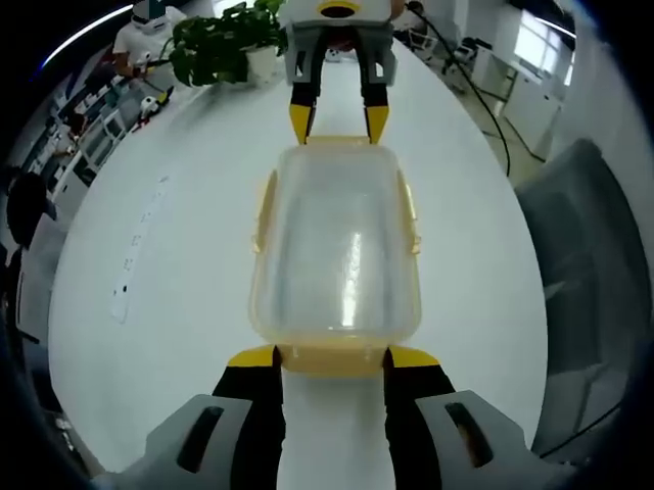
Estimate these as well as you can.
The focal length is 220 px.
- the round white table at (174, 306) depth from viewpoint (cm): 19
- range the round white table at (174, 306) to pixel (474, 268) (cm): 34
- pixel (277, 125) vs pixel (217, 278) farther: pixel (277, 125)
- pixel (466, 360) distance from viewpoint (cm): 16
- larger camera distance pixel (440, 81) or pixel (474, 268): pixel (440, 81)
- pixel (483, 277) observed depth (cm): 20
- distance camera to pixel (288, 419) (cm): 15
